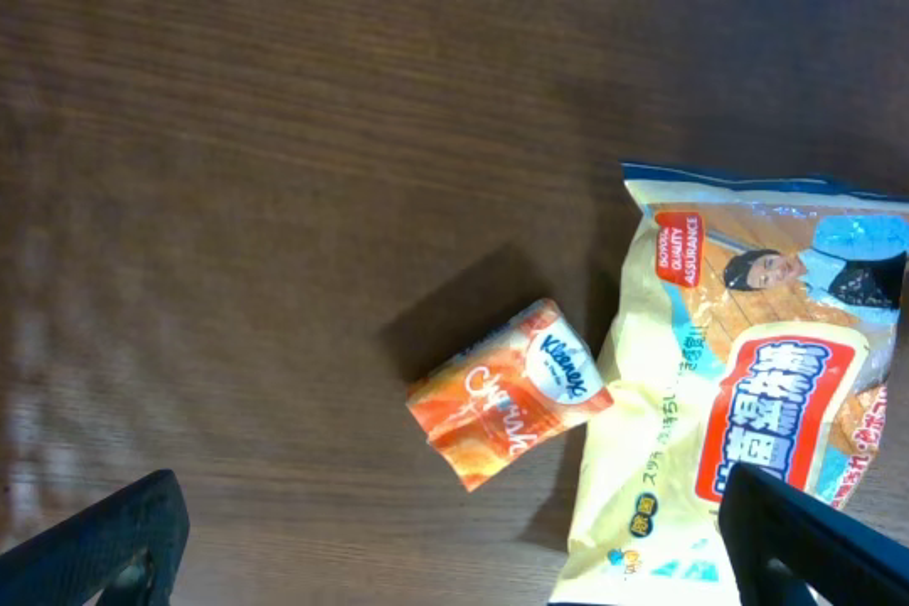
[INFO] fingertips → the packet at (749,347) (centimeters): 17.0
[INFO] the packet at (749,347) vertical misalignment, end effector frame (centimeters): down by 3.9
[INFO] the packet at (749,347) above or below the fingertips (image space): above
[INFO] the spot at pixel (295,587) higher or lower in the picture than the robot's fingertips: lower
